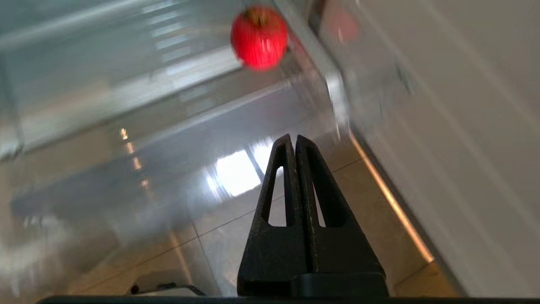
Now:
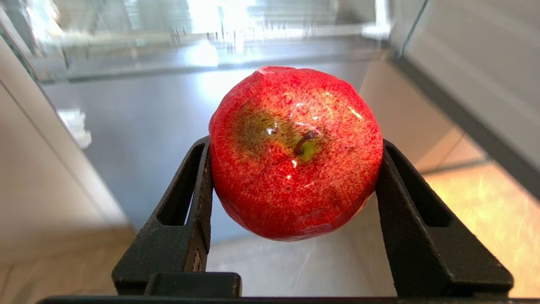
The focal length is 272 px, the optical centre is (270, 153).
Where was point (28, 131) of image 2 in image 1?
out of view
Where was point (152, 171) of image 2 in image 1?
[136, 215]
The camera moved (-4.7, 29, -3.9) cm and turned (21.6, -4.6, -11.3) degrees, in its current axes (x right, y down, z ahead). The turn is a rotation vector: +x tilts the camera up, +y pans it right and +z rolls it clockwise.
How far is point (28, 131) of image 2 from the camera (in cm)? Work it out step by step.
In image 1: out of view, so can't triangulate
Depth: about 57.6 cm
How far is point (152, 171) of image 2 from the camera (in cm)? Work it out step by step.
In image 1: (136, 215)
Lens distortion: small
Corrected for the turn = (136, 215) rotated by (-21.6, 4.6, 11.3) degrees = (123, 302)
Shift in y = 302 - 171 = 131 px
Pixels from centre = 302 - 153 = 149 px
Depth = (focal length * move down - pixels from centre * move ahead) / shift = (272 * 29 - 149 * (-3.9)) / 131 = (7888 - (-581.1)) / 131 = 8469.1 / 131 = 64.6 cm
